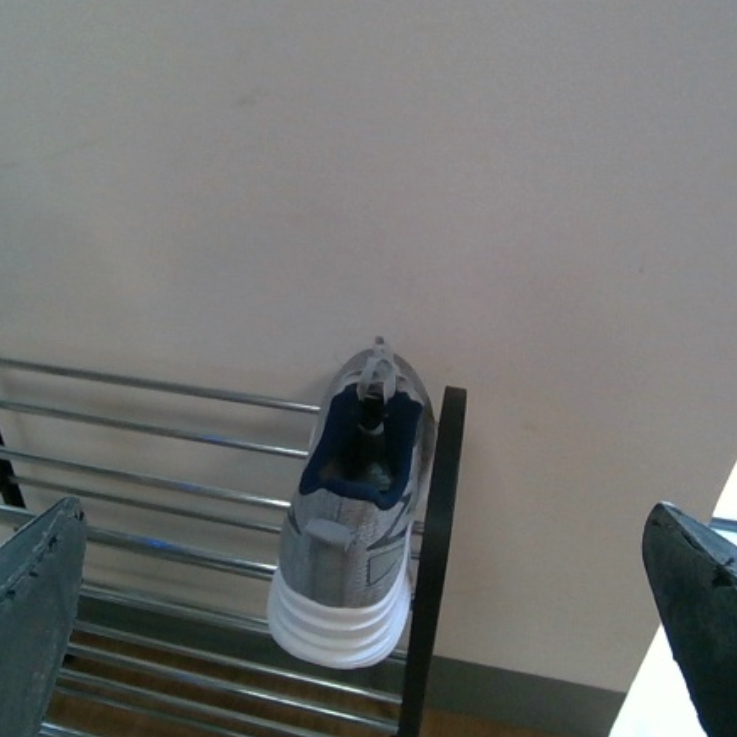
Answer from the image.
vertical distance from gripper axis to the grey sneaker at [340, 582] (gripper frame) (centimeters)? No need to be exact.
23 centimeters down

